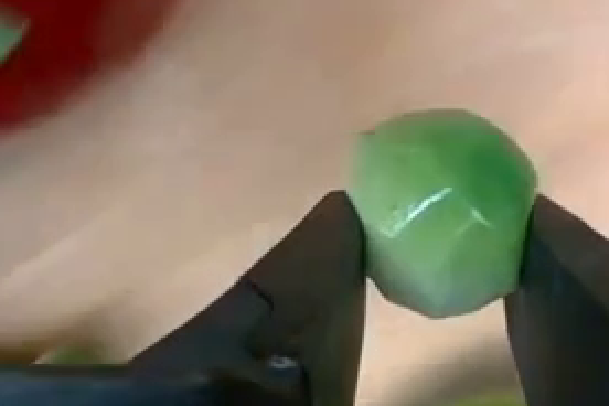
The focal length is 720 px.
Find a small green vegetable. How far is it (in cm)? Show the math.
Pixel: (440, 208)
Edge pixels: (417, 312), (458, 108)
Apparent size = sqrt((458 - 417)^2 + (312 - 108)^2) = 208 px
Physical size ≈ 2.9 cm
Depth = focal length * physical size / apparent size = 720 * 2.9 / 208 = 10.0 cm
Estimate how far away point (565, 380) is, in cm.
7.9
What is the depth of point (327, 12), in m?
0.140
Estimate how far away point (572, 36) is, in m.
0.151
